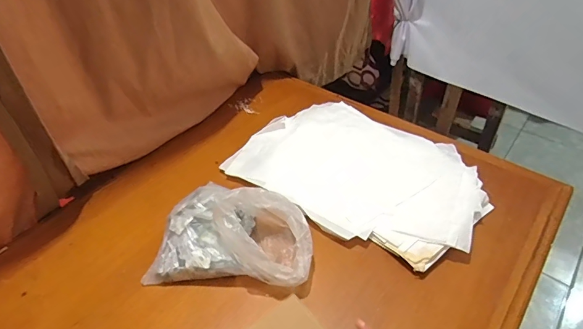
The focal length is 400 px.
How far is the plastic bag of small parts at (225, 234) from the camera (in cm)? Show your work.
Opposite edges: (143, 275), (308, 276)
Physical size ≈ 28.0 cm
Apparent size = √((308 - 143)² + (276 - 275)²) = 165 px
Distance from the camera = focal length × physical size / apparent size = 400 × 28.0 / 165 = 67.9 cm
